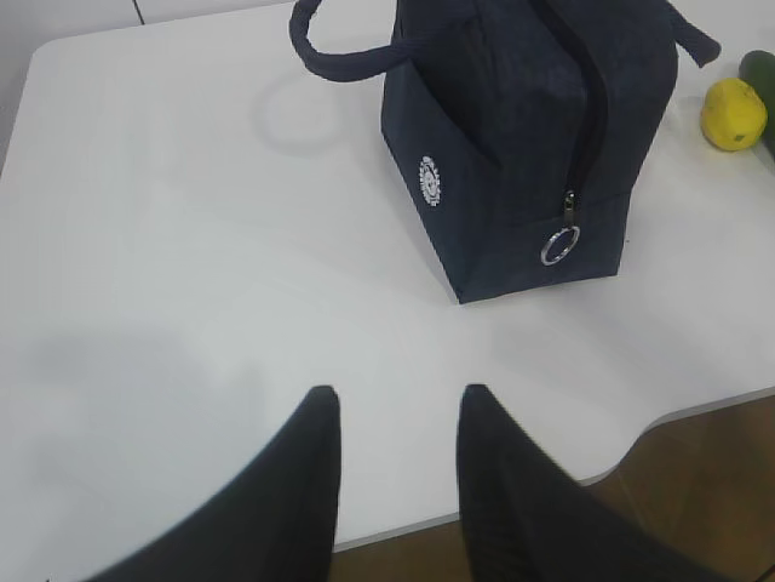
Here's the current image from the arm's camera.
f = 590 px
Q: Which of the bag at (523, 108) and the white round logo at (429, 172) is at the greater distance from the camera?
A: white round logo
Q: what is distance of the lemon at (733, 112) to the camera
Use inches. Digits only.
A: 19.5
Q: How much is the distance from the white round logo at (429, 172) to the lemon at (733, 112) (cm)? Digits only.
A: 27.9
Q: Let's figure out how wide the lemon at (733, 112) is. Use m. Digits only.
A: 0.057
